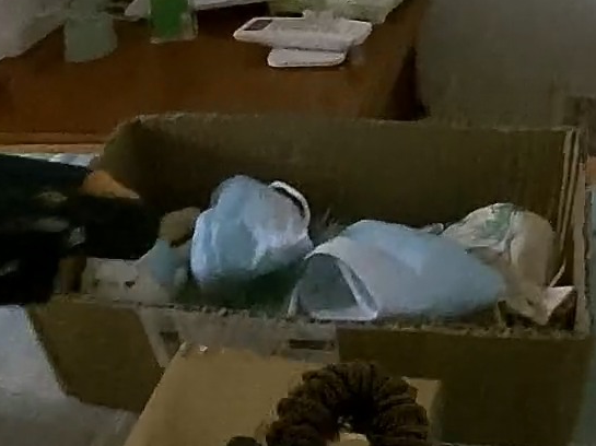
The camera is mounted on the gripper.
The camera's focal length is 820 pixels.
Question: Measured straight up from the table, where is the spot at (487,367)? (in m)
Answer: 0.045 meters.

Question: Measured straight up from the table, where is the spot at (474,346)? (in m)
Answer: 0.055 meters.

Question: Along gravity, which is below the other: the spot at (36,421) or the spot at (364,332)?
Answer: The spot at (36,421).

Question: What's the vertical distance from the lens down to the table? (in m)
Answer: 0.245 meters.

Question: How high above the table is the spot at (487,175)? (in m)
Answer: 0.047 meters.

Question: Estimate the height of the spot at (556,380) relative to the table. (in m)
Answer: 0.039 meters.

